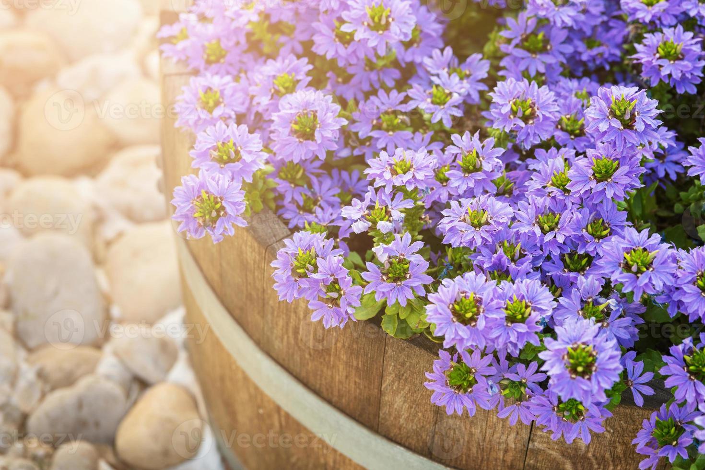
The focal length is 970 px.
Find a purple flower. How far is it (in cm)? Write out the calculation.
Position in the image: (581, 361)
Endpoints: (565, 321), (597, 402)
Size in the image = sqrt((597 - 565)**2 + (402 - 321)**2) = 87 px
True size ~ 4.6 cm
Depth = focal length * true size / size in the image = 970 * 4.6 / 87 = 51.3 cm
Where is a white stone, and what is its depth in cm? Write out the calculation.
Position in the image: (55, 294)
Endpoints: (43, 235), (68, 347)
Size in the image = sqrt((68 - 43)**2 + (347 - 235)**2) = 115 px
True size ~ 10.1 cm
Depth = focal length * true size / size in the image = 970 * 10.1 / 115 = 85.2 cm
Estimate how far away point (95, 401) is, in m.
0.79
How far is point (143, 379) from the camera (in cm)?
83.9
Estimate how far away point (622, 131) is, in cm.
56.7
